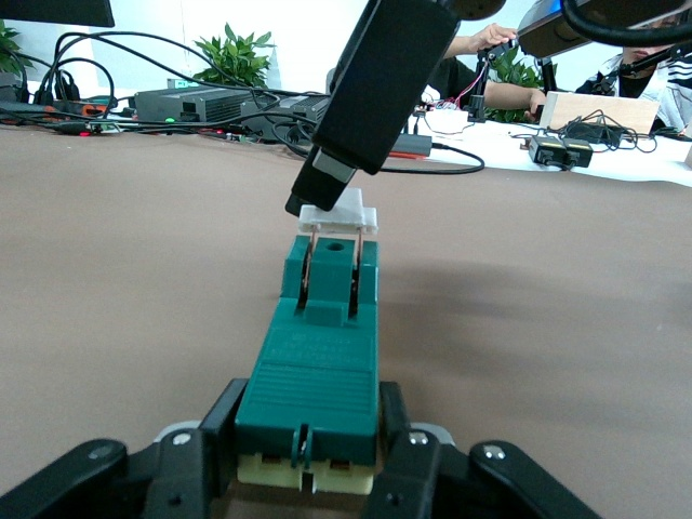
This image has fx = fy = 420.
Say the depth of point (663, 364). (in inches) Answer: 8.4 inches
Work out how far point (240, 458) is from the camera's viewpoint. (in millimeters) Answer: 131 millimeters
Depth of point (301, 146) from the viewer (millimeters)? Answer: 599 millimeters
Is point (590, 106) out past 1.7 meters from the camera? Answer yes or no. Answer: no
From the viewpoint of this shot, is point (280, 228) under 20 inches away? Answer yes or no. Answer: yes
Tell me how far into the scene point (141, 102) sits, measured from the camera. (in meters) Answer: 0.677 meters
